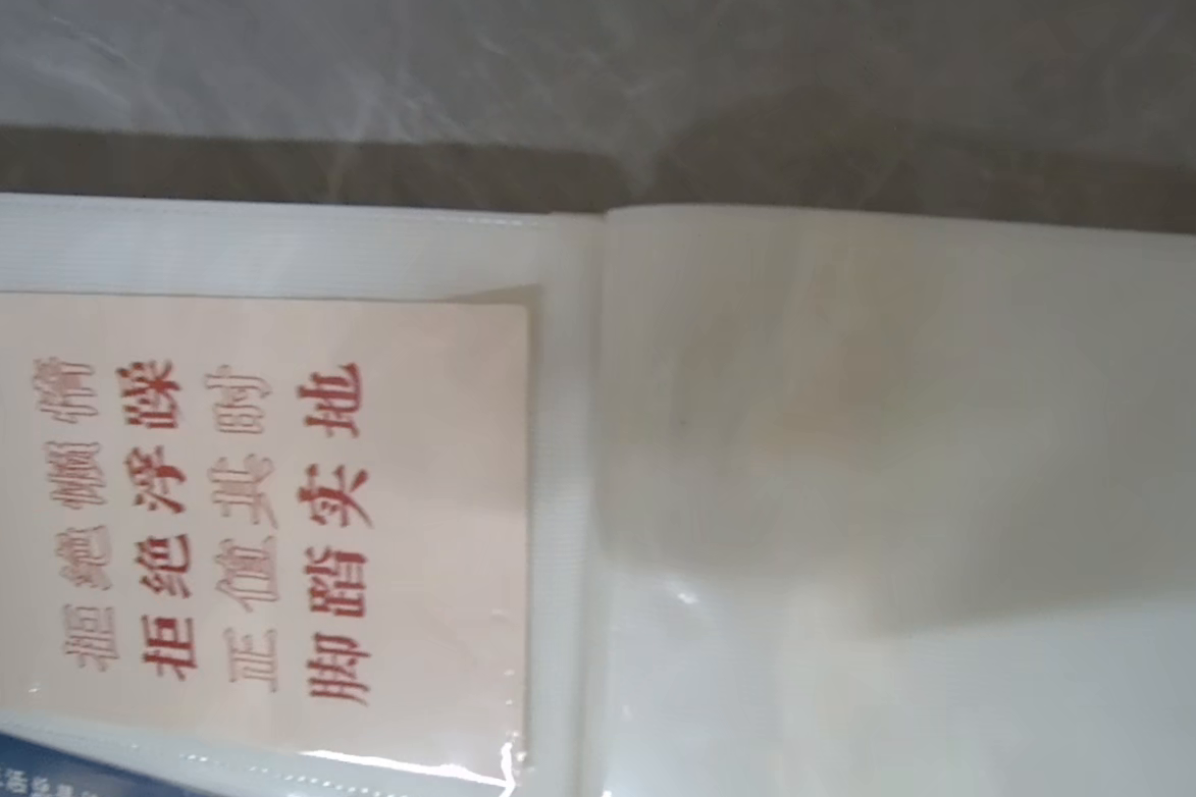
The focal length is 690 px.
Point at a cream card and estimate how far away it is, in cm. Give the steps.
Position in the image: (230, 479)
Endpoints: (207, 735), (217, 298)
Size in the image = sqrt((217 - 207)^2 + (735 - 298)^2) = 437 px
Real size ≈ 9.1 cm
Distance from the camera = focal length * real size / size in the image = 690 * 9.1 / 437 = 14.4 cm
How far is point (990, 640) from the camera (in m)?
0.139
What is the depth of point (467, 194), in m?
0.141
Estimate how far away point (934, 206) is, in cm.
13.0
